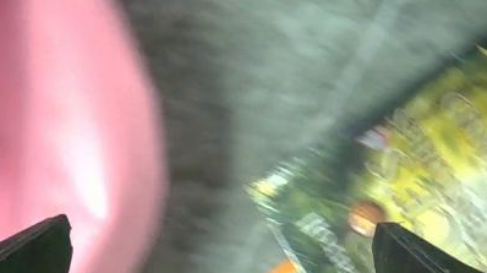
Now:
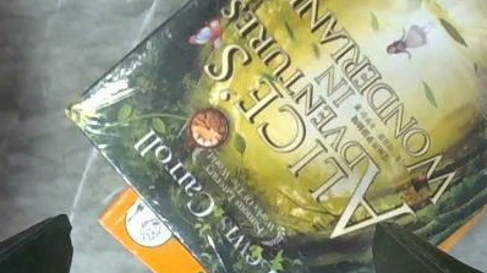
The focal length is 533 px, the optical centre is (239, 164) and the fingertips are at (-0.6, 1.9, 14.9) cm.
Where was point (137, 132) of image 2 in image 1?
[302, 212]
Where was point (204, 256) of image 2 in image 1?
out of view
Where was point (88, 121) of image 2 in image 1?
[262, 197]
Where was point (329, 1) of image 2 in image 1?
out of view
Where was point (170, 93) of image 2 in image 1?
[336, 183]
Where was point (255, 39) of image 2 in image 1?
[417, 147]
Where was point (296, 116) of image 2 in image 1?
[449, 219]
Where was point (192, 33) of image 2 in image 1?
[360, 135]
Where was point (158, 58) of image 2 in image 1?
[332, 154]
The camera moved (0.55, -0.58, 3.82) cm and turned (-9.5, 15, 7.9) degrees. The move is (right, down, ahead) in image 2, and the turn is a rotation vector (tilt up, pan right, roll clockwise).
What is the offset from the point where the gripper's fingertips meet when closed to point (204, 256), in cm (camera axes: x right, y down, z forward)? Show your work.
Same point in image 1: out of view, so can't triangulate
Depth by eye ≈ 23.1 cm
Right of the camera = (x - centre x) × depth / focal length = (204 - 239) × 23.1 / 533 = -1.5 cm
Down from the camera = (y - centre y) × depth / focal length = (256 - 164) × 23.1 / 533 = 4.0 cm
From the fingertips = (right, down, depth) - fingertips = (-1.5, 4.0, 23.1) - (-0.6, 1.9, 14.9) = (-0.9, 2.1, 8.2) cm
Between the fingers? no
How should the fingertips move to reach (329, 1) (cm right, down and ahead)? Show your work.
Same point in image 1: out of view, so can't triangulate
Depth by eye ≈ 21.8 cm
Right of the camera = (x - centre x) × depth / focal length = (329 - 239) × 21.8 / 533 = 3.7 cm
Down from the camera = (y - centre y) × depth / focal length = (1 - 164) × 21.8 / 533 = -6.7 cm
From the fingertips = (right, down, depth) - fingertips = (3.7, -6.7, 21.8) - (-0.6, 1.9, 14.9) = (4.3, -8.6, 6.9) cm
Between the fingers? no
